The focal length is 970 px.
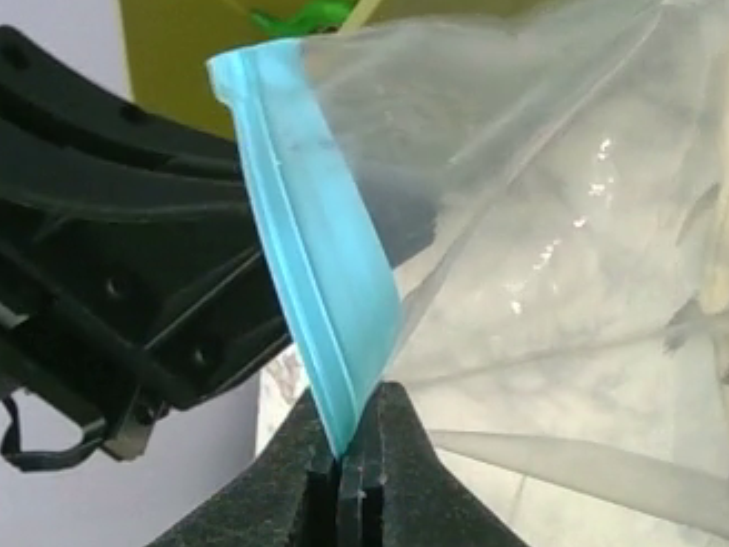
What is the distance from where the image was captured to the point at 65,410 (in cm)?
25.0

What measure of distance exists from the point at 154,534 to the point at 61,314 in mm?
651

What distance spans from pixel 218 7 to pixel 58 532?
44.9 cm

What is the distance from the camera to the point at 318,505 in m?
0.096

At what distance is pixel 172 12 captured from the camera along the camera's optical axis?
2.051ft

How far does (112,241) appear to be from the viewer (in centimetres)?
24.0

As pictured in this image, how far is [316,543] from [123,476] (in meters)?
0.778

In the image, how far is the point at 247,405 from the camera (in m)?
0.873

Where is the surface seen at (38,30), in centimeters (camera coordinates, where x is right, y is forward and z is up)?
(-24.9, 74.5, 18.6)

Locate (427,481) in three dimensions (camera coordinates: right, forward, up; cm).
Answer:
(0.7, 9.9, -2.1)

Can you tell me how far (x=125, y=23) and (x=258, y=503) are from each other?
560 mm

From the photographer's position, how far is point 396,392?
134 mm

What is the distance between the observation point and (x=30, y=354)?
240 mm

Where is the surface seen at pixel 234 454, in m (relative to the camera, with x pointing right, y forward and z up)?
(-0.117, 0.874, -0.163)

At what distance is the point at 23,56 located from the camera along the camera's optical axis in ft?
0.804

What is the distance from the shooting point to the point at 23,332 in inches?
9.47

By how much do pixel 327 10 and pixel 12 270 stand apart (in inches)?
18.03

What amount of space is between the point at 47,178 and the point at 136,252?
2.8 centimetres
